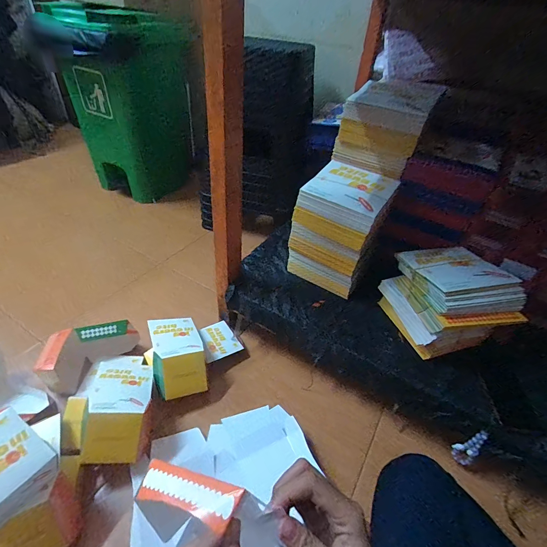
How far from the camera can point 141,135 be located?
1.204 meters

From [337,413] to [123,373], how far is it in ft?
1.523

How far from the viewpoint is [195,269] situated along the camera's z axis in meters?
1.056

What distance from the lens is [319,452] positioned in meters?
0.664

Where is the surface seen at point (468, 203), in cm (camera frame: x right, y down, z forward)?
(41.3, -14.9, 67.3)

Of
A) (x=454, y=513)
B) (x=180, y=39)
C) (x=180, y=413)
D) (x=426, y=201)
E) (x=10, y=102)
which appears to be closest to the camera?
(x=454, y=513)

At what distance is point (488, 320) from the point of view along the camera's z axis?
59.3 centimetres

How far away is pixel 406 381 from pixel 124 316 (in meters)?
0.764

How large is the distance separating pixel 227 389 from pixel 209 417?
70 mm

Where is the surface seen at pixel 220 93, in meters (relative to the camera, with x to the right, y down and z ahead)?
(-0.086, -0.289, 0.509)

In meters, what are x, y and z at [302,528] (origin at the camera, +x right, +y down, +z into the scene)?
(0.024, 0.208, 0.259)

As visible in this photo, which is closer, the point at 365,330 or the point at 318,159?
the point at 365,330

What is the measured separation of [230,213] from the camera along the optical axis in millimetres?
655

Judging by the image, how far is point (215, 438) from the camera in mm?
638

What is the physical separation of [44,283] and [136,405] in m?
0.648

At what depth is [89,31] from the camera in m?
0.978

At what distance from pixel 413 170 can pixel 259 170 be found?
1.803 feet

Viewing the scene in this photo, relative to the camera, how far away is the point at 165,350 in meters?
0.691

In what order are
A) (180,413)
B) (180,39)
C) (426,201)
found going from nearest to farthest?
(180,413), (426,201), (180,39)

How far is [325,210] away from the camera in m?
0.680

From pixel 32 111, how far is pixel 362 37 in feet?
6.154
